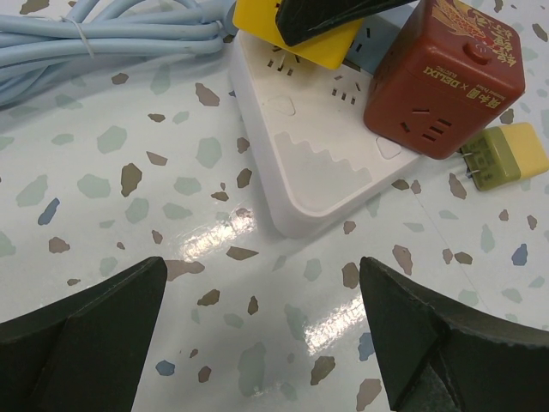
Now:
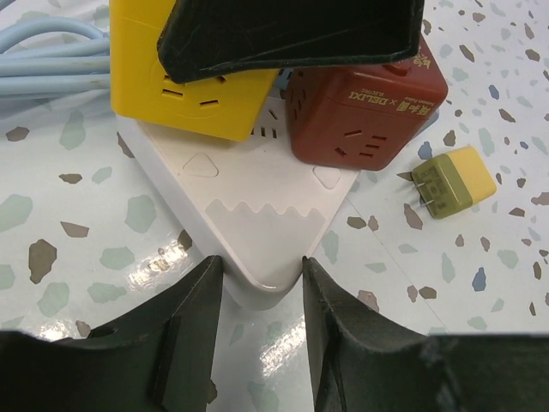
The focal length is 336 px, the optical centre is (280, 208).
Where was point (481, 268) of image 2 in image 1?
[524, 244]
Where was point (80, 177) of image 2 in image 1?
[163, 117]
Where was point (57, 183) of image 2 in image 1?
[145, 120]
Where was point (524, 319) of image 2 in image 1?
out of view
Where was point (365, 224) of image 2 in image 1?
[408, 187]
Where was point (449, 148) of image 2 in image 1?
[504, 124]
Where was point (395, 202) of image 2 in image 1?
[440, 171]
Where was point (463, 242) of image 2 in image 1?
[508, 217]
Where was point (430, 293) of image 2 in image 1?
[465, 259]
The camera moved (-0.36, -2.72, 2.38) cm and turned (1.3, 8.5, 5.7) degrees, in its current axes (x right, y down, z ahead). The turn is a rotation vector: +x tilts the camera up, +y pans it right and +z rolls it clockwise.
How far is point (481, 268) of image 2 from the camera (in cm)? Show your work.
In image 1: (524, 244)
Lens distortion: small
With the camera's turn undone = (524, 244) rotated by (-1.3, -8.5, -5.7) degrees = (458, 228)
Shift in y = 228 - 268 = -40 px
Pixels from centre = 228 - 208 = 20 px
Depth = (focal length * move down - pixels from centre * move ahead) / shift = (336 * (-2.72) - 20 * 2.38) / (-40) = (-913.92 - 47.6) / (-40) = -961.52 / (-40) = 24.0 cm
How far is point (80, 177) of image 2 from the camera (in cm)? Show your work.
In image 1: (163, 117)
Lens distortion: small
With the camera's turn undone = (163, 117) rotated by (-1.3, -8.5, -5.7) degrees = (96, 135)
Shift in y = 135 - 177 = -42 px
Pixels from centre = 135 - 208 = -73 px
Depth = (focal length * move down - pixels from centre * move ahead) / shift = (336 * (-2.72) - (-73) * 2.38) / (-42) = (-913.92 - (-173.74)) / (-42) = -740.18 / (-42) = 17.6 cm
